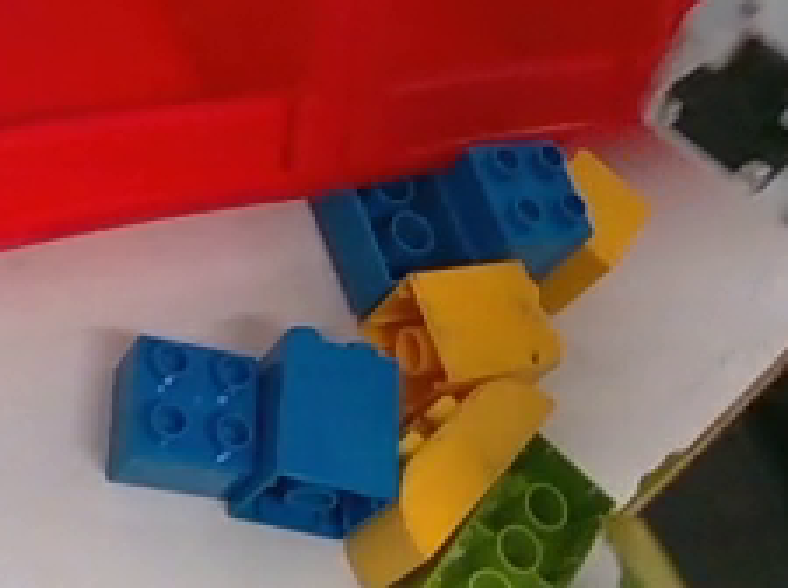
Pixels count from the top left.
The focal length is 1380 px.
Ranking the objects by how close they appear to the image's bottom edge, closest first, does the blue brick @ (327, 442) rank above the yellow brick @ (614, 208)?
yes
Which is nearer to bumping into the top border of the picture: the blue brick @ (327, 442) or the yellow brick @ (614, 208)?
the yellow brick
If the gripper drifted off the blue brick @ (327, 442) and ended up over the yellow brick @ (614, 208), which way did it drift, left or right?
right
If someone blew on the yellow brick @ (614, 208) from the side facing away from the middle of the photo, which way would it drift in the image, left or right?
left
